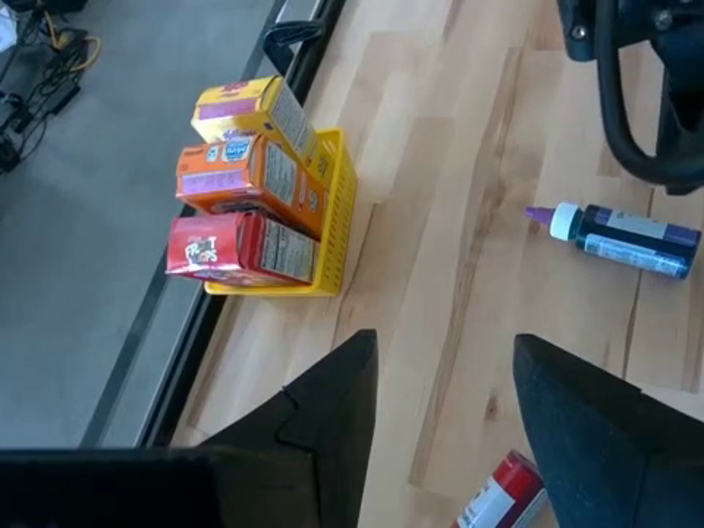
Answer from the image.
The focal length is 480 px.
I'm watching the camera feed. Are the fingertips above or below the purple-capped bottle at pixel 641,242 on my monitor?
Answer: below
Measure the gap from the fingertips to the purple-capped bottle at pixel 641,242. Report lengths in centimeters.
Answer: 26.0 cm
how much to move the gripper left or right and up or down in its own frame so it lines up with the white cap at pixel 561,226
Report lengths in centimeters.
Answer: 10.5 cm to the right, then 3.5 cm down
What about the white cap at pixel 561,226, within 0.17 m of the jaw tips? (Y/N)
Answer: N
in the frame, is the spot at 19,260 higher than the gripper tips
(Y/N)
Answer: Y
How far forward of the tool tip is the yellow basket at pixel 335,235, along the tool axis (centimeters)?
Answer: 29.5 cm
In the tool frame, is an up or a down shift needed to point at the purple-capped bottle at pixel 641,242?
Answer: down
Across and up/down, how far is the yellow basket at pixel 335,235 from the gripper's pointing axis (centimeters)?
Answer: 6.9 cm to the left, then 5.7 cm down
